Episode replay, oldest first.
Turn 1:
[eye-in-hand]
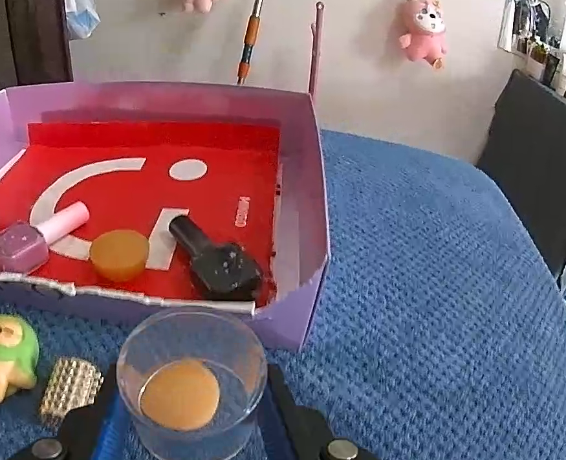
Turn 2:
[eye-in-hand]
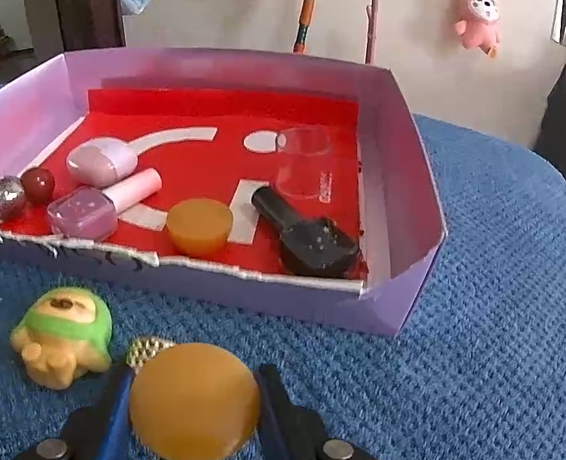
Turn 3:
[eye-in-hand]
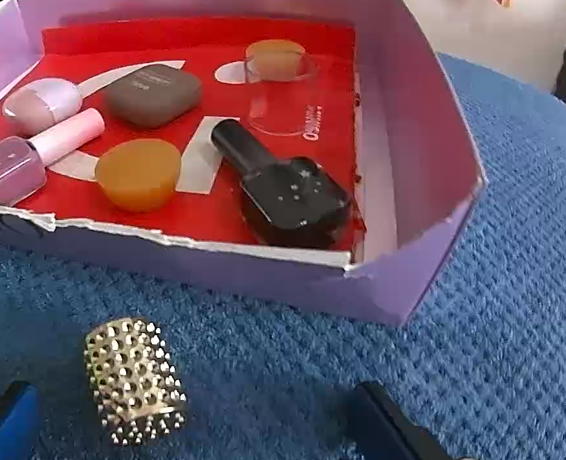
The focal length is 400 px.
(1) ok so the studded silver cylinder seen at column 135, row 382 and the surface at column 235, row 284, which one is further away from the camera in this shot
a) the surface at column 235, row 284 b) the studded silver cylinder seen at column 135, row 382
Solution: a
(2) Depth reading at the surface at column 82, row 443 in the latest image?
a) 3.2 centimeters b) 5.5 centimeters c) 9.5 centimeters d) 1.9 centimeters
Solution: c
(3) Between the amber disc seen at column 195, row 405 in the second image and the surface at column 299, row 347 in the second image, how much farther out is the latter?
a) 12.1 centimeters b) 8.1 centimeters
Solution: b
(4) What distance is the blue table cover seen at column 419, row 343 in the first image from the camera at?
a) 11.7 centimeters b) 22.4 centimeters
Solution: b
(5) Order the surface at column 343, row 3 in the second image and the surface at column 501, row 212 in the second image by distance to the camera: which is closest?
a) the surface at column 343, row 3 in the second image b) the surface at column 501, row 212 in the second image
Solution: b
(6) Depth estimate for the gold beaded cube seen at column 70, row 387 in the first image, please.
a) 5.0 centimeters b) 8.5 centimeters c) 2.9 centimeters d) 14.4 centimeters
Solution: d
